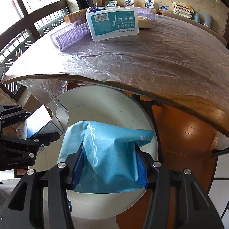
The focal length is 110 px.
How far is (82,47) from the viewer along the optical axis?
5.80 inches

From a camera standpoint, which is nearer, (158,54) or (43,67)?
(158,54)

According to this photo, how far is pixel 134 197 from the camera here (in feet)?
0.447

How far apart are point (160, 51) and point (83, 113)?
0.246 m

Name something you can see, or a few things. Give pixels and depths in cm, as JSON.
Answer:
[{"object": "white bin", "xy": [108, 98], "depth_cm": 24.5}]

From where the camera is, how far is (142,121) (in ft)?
0.649

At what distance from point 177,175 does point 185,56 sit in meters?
0.149

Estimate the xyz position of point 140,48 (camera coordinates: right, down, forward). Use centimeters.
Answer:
(3.6, -9.0, 12.6)

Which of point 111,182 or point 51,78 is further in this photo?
point 51,78

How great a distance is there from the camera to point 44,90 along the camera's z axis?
1.452 ft

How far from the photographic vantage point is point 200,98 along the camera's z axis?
83mm

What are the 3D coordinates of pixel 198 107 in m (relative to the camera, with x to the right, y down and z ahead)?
(0.079, -0.008, 0.080)

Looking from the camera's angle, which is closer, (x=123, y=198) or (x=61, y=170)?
(x=61, y=170)

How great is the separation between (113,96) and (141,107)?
66 millimetres

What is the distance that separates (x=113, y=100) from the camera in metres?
0.242

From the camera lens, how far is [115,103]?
0.803 ft

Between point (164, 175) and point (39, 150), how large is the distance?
0.162 meters

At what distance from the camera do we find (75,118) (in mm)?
294
